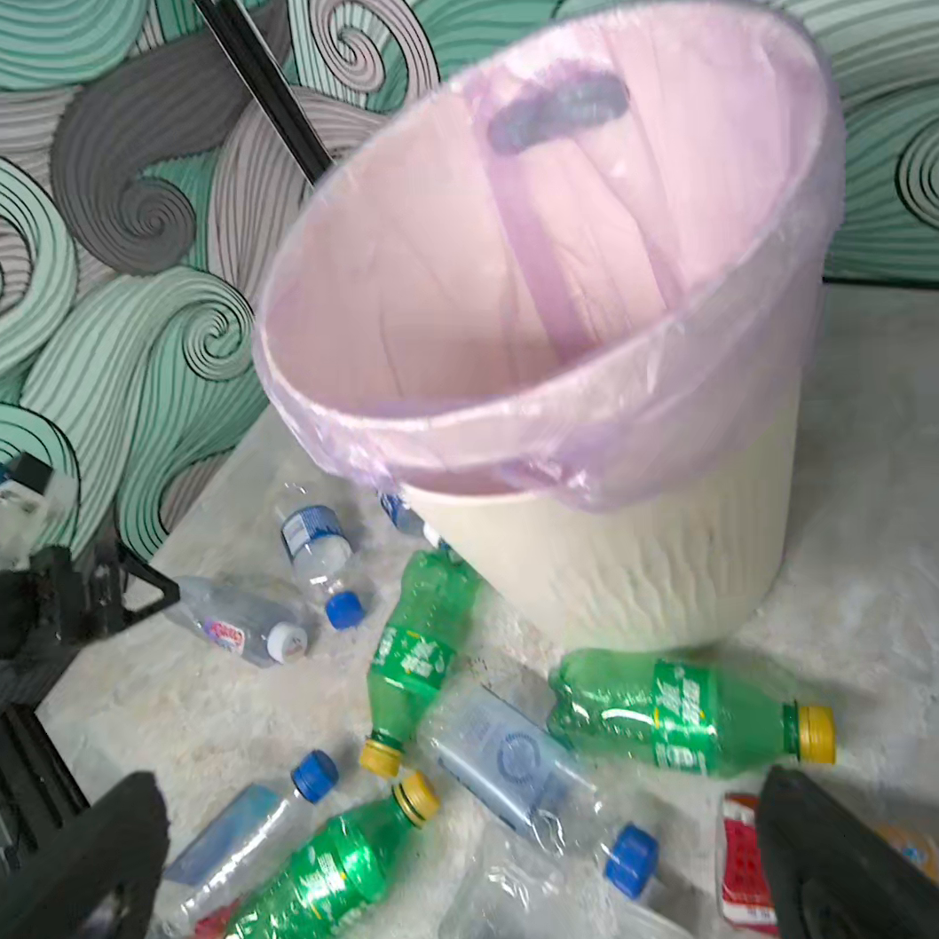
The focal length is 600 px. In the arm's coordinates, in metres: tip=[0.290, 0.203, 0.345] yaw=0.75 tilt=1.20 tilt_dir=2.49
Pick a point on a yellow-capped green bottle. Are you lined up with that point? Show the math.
Yellow-capped green bottle: at (643, 706)
Going straight down, the gripper lands at: (688, 937)
Offset right in the picture ≈ 0.004 m
Offset up in the picture ≈ 0.101 m
Picture right, in the arm's axes = (cos(yaw), sin(yaw)) = (cos(0.75), sin(0.75)) = (0.732, 0.682)
Picture up, in the arm's axes = (-sin(yaw), cos(yaw)) = (-0.682, 0.732)
Move = offset right * picture right + offset up * picture up = 0.004 * (0.732, 0.682) + 0.101 * (-0.682, 0.732) = (-0.066, 0.077) m
Goal = tip + move = (0.290, 0.203) + (-0.066, 0.077) = (0.224, 0.280) m
Length of the move = sqrt((-0.066)^2 + 0.077^2) = 0.101 m
Lined up (within 0.02 m)? 0.101 >= 0.02, so no
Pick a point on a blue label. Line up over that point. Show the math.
Blue label: at (253, 807)
Going straight down, the gripper lands at: (688, 937)
Offset right in the picture ≈ -0.287 m
Offset up in the picture ≈ 0.081 m
Picture right, in the arm's axes = (cos(yaw), sin(yaw)) = (cos(0.75), sin(0.75)) = (0.732, 0.682)
Picture up, in the arm's axes = (-sin(yaw), cos(yaw)) = (-0.682, 0.732)
Move = offset right * picture right + offset up * picture up = -0.287 * (0.732, 0.682) + 0.081 * (-0.682, 0.732) = (-0.265, -0.136) m
Goal = tip + move = (0.290, 0.203) + (-0.265, -0.136) = (0.025, 0.067) m
Length of the move = sqrt((-0.265)^2 + (-0.136)^2) = 0.298 m
Lined up to begin with (within 0.02 m)? 0.298 >= 0.02, so no
